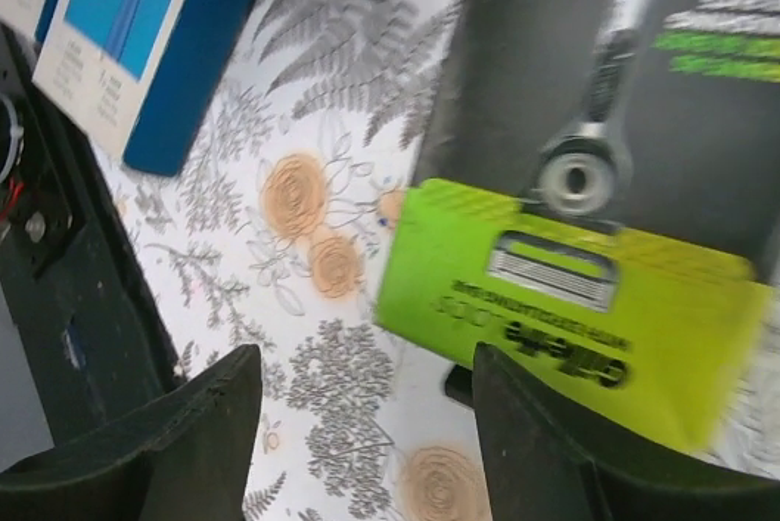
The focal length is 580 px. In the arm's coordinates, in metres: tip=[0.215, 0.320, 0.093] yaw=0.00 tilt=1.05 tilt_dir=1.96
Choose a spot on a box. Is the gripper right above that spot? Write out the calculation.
Box: at (154, 5)
Spot straight below the gripper: (421, 352)
Gap right in the picture ~ -0.153 m
Gap up in the picture ~ 0.160 m
Picture right, in the arm's axes = (cos(yaw), sin(yaw)) = (cos(0.00), sin(0.00)) = (1.000, 0.000)
Picture up, in the arm's axes = (-sin(yaw), cos(yaw)) = (0.000, 1.000)
Move = gap right * picture right + gap up * picture up = -0.153 * (1.000, 0.000) + 0.160 * (0.000, 1.000) = (-0.153, 0.160) m
New position = tip + move = (0.215, 0.320) + (-0.153, 0.160) = (0.062, 0.480) m
Distance to move = sqrt((-0.153)**2 + 0.160**2) = 0.221 m
Lined up (within 0.02 m)? 0.221 >= 0.02, so no
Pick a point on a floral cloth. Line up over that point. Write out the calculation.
Floral cloth: at (261, 247)
Spot straight below the gripper: (421, 352)
Gap right in the picture ~ -0.117 m
Gap up in the picture ~ 0.044 m
Picture right, in the arm's axes = (cos(yaw), sin(yaw)) = (cos(0.00), sin(0.00)) = (1.000, 0.000)
Picture up, in the arm's axes = (-sin(yaw), cos(yaw)) = (0.000, 1.000)
Move = gap right * picture right + gap up * picture up = -0.117 * (1.000, 0.000) + 0.044 * (0.000, 1.000) = (-0.117, 0.044) m
New position = tip + move = (0.215, 0.320) + (-0.117, 0.044) = (0.098, 0.364) m
Distance to move = sqrt((-0.117)**2 + 0.044**2) = 0.125 m
Lined up to begin with (within 0.02 m)? 0.125 >= 0.02, so no
